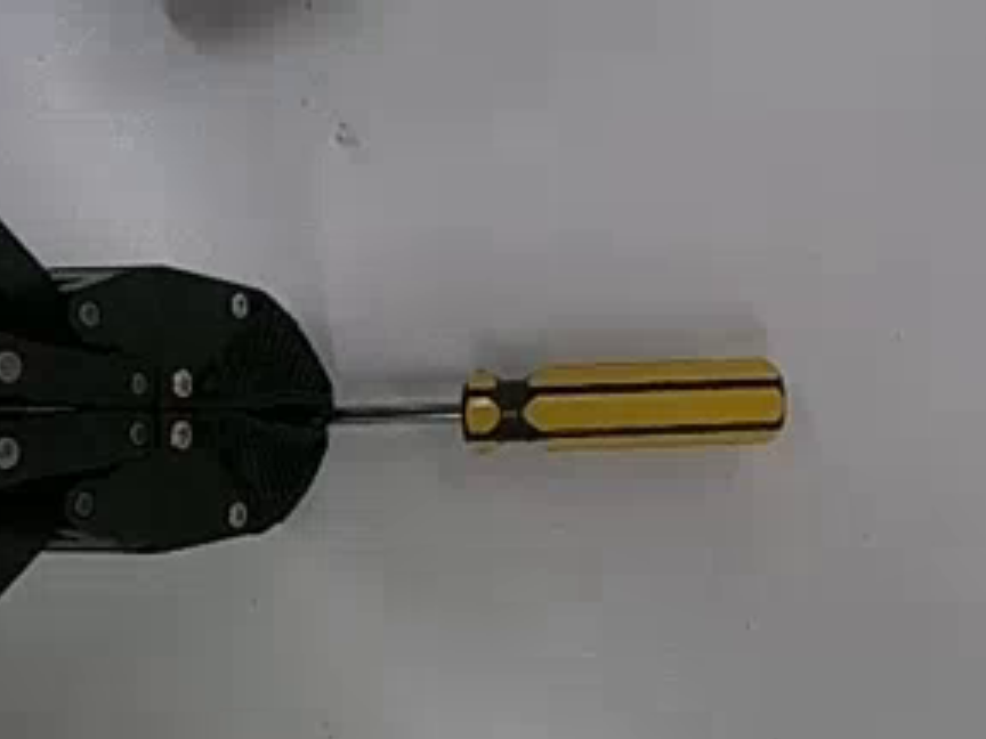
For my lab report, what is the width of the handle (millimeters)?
19
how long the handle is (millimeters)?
75
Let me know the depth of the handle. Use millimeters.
171
